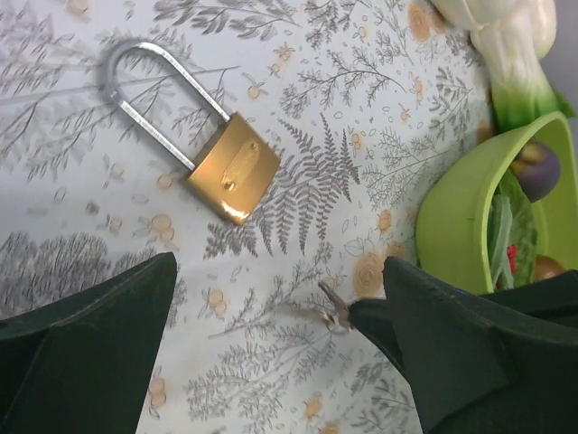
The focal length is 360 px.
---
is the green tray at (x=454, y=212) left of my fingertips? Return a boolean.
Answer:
False
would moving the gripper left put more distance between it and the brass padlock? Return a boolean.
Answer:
False
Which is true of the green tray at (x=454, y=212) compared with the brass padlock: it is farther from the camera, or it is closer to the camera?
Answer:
Farther.
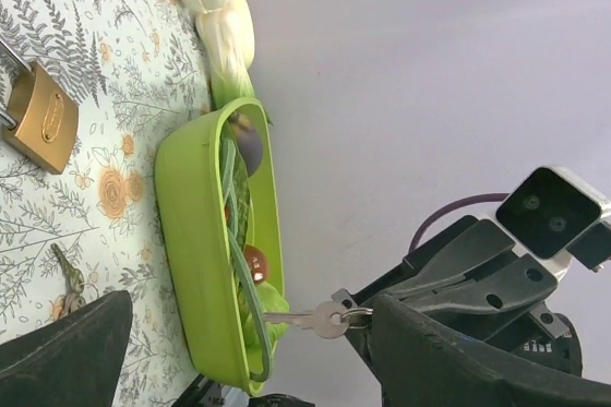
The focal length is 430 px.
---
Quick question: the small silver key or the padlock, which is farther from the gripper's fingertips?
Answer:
The padlock.
